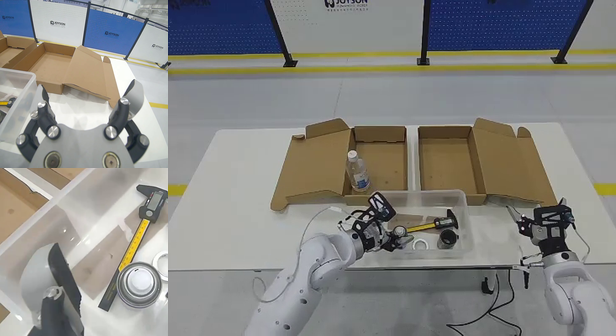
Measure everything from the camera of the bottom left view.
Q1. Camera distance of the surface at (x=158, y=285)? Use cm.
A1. 17.7 centimetres

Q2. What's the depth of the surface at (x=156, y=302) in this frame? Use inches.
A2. 8.5 inches

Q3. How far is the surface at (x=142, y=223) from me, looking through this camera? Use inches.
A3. 10.2 inches

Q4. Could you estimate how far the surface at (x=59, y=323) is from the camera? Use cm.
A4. 8.5 centimetres

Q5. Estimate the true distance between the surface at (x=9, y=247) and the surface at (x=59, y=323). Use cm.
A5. 13.1 centimetres

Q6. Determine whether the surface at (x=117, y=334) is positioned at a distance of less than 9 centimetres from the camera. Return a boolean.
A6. False

